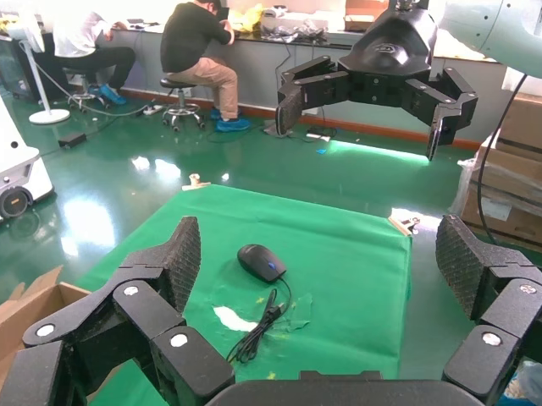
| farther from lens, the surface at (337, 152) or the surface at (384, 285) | the surface at (337, 152) |
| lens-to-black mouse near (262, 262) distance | 0.7 m |
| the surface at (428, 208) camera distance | 2.3 m |
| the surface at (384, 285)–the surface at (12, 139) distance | 2.4 m |
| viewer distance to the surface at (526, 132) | 1.6 m |
